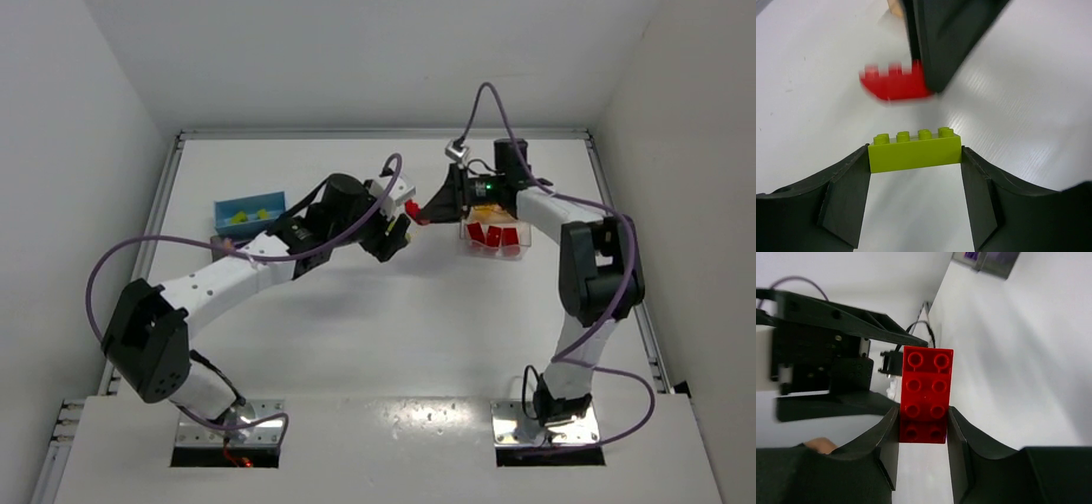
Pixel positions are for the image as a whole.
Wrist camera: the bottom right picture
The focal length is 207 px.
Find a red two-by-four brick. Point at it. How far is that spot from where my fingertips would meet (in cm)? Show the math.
Where the fingertips would meet: at (923, 410), depth ~ 14.9 cm
Red two-by-four brick: at (927, 394), depth ~ 13.3 cm
Ahead = object depth - fingertip depth = 13.3 - 14.9 = -1.6 cm
Right of the fingertips ~ 0.3 cm
Down from the fingertips ~ -1.3 cm
Straight-line distance = sqrt(ahead**2 + right**2 + down**2) = sqrt((-1.6)**2 + 0.3**2 + (-1.3)**2) = 2.1 cm
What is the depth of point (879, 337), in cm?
18.2
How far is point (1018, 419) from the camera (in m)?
0.314
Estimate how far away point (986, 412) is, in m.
0.388
